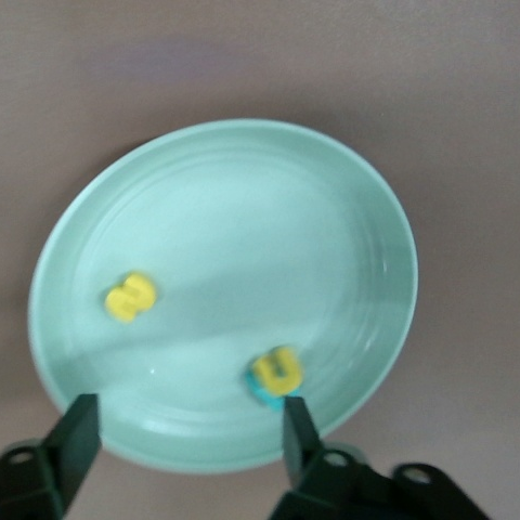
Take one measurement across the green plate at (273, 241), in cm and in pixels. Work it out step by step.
Actual span ≈ 19.7 cm
Edges: (44, 386), (400, 205)
Span in the image = sqrt((400 - 44)^2 + (386 - 205)^2) = 399 px
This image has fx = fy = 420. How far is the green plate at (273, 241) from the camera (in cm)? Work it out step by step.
Depth = focal length * actual span / span in the image = 420 * 19.7 / 399 = 20.7 cm
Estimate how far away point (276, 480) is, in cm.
30.2
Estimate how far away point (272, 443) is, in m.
0.259
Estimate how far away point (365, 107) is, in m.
0.213
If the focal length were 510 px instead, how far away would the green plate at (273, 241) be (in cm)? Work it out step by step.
Depth = focal length * actual span / span in the image = 510 * 19.7 / 399 = 25.2 cm
